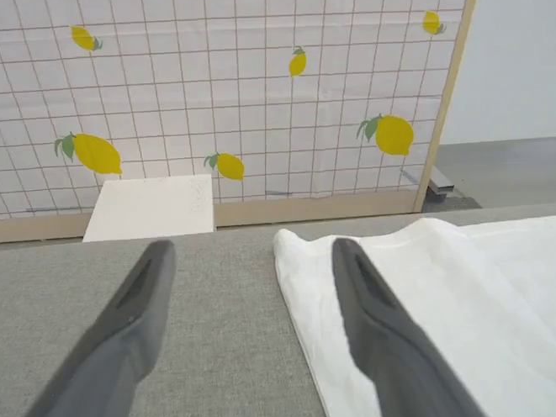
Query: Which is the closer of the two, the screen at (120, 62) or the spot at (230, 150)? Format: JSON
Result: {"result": "screen at (120, 62)"}
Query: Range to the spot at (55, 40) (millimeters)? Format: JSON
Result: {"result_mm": 667}
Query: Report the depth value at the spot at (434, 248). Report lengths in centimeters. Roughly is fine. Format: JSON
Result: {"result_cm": 33}
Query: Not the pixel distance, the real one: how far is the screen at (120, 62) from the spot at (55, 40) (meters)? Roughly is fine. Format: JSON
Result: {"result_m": 0.11}
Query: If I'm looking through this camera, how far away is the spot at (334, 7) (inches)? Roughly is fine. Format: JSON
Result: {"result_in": 28}
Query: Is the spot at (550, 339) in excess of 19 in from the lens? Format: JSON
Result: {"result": false}
